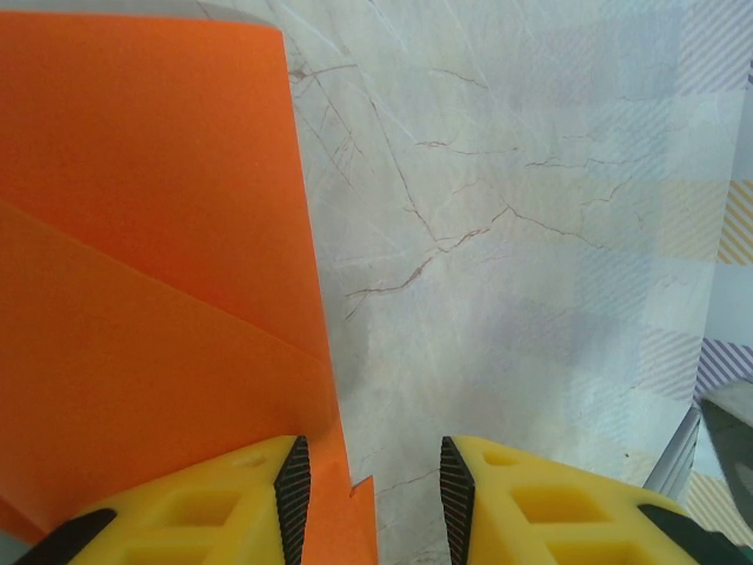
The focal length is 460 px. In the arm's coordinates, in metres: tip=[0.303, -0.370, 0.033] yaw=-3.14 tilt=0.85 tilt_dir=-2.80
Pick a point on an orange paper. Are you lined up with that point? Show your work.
Orange paper: at (162, 332)
Going straight down, the gripper lands at: (328, 435)
Gap right in the image ≈ -0.033 m
Gap up in the image ≈ 0.031 m
Image right, in the arm's axes = (cos(yaw), sin(yaw)) = (cos(-3.14), sin(-3.14)) = (-1.000, -0.002)
Image up, in the arm's axes = (-sin(yaw), cos(yaw)) = (0.002, -1.000)
Move = gap right · image right + gap up · image up = -0.033 · (-1.000, -0.002) + 0.031 · (0.002, -1.000) = (0.033, -0.031) m
New position = tip + move = (0.303, -0.370) + (0.033, -0.031) = (0.336, -0.401) m
Distance to move = √(0.033² + (-0.031)²) = 0.045 m
Lined up (within 0.02 m)? 0.045 ≥ 0.02, so no
